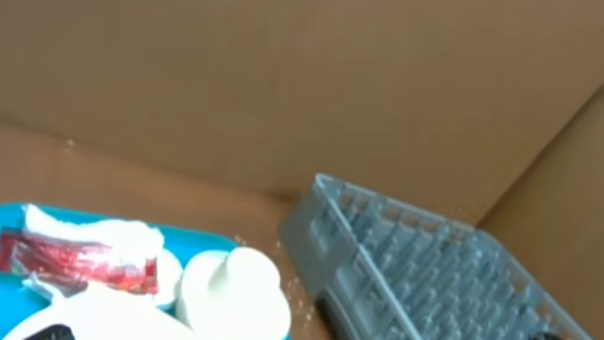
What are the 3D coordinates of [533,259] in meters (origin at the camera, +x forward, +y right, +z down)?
(0.997, 0.501, 0.194)

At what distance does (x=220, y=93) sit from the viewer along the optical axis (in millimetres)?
649

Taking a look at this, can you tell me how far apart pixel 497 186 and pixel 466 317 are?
0.38 meters

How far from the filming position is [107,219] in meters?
0.49

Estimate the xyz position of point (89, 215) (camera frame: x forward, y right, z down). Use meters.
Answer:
(0.483, -0.223, 0.047)

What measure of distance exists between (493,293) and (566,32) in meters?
0.49

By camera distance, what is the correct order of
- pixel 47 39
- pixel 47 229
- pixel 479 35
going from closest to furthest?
pixel 47 229
pixel 47 39
pixel 479 35

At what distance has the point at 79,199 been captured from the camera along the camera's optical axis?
1.723 feet

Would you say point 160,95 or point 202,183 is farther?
point 202,183

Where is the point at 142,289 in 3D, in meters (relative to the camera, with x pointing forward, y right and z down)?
(0.410, -0.143, 0.107)

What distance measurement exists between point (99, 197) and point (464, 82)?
1.997 feet

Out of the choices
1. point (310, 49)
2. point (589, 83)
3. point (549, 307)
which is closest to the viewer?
point (310, 49)

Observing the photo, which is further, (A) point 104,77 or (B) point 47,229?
(A) point 104,77

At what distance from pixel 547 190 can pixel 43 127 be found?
96.6cm

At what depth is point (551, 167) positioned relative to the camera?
101.1 centimetres

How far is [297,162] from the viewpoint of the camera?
772mm

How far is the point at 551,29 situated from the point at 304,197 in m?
0.53

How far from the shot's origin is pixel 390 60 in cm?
72.1

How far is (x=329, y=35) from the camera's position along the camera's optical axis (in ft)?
2.16

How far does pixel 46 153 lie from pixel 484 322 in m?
0.70

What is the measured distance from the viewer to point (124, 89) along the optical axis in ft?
1.96

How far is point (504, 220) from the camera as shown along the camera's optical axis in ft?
3.48
